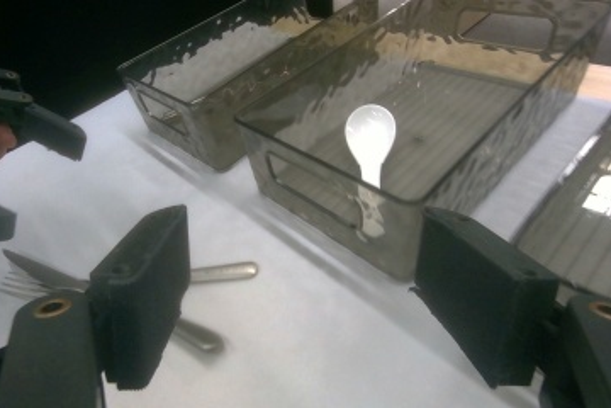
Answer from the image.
### Give your best guess for how wide the spoon located at (370,131) is. (Unit: centimeters)
~3.7 centimeters

### How far is the fork located at (21,286) from me, looking through this camera? (Unit: centimeters)
~30.2 centimeters

### How far off is the fork located at (21,286) from the spoon located at (370,131)? (Unit: centimeters)
~31.9 centimeters

